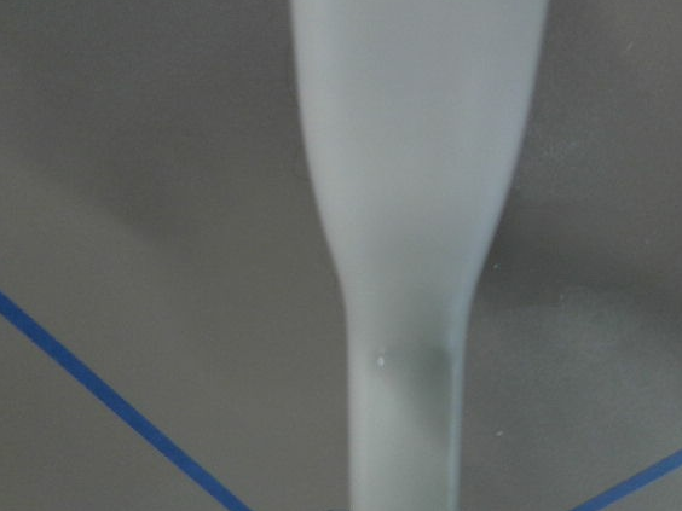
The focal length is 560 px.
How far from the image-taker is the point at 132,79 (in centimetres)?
23.2

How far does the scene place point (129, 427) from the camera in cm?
30.3

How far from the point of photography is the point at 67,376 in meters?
0.291

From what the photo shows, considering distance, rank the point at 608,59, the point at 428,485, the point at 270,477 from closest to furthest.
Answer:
the point at 428,485, the point at 608,59, the point at 270,477

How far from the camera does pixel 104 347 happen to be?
0.930ft

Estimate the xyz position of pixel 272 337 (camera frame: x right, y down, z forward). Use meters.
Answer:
(-0.034, 0.041, 0.281)

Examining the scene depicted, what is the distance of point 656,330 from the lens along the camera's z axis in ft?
0.908

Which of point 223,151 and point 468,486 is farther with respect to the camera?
point 468,486

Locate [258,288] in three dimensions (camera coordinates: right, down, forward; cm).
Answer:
(-4.0, 1.6, 27.0)

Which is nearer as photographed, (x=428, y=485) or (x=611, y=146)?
(x=428, y=485)

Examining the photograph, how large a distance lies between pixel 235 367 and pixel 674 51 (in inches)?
9.67

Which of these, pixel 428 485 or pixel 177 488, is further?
pixel 177 488

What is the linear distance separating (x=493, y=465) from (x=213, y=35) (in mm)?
261

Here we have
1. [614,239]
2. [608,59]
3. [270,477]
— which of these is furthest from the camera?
[270,477]

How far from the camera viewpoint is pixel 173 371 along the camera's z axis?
289 millimetres

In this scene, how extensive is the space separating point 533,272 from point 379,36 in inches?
6.08

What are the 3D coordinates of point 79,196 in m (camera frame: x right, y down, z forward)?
(-0.118, -0.027, 0.252)

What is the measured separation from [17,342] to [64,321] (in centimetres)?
2.9

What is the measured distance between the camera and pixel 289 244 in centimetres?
26.1

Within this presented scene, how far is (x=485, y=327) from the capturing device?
0.277 metres

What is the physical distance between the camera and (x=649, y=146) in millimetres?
241

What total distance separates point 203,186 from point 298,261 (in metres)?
0.055

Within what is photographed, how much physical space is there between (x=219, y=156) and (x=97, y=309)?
0.101 meters
